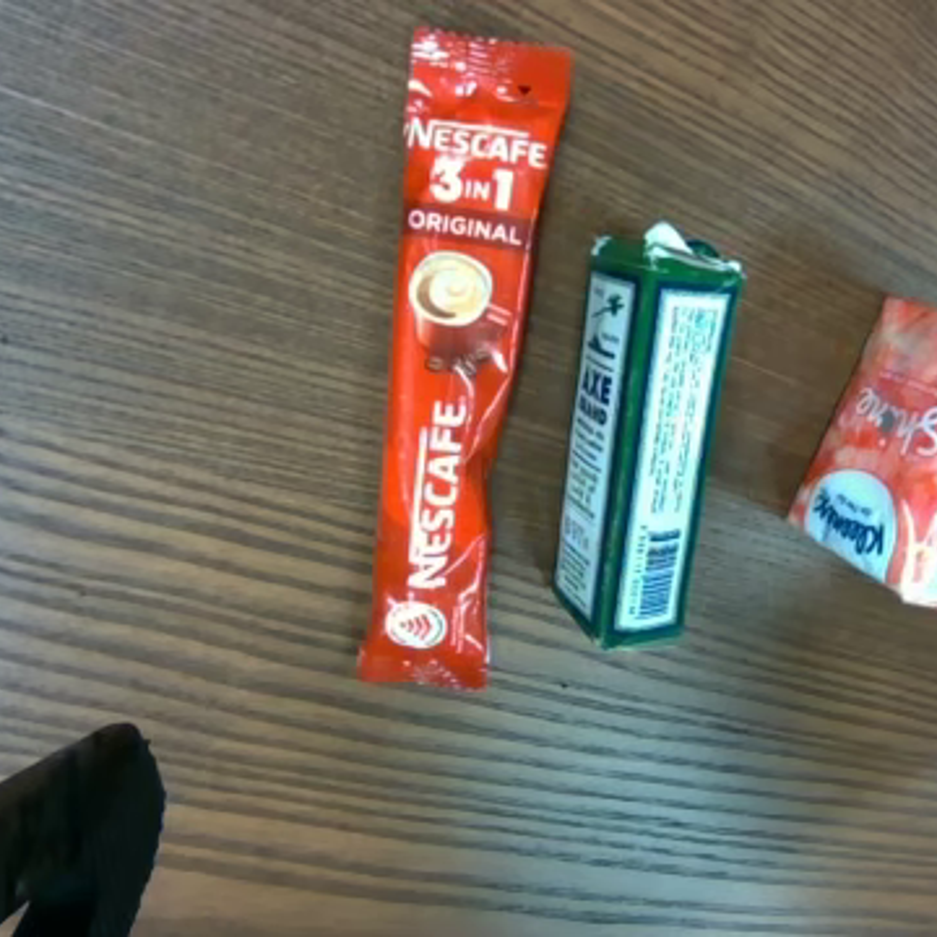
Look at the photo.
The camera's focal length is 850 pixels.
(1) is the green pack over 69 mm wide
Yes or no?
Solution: no
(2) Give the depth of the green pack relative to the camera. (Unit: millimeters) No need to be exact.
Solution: about 181 mm
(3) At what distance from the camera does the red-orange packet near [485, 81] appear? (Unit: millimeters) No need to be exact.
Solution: about 177 mm
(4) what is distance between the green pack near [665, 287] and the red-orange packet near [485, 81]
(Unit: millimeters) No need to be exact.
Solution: about 57 mm
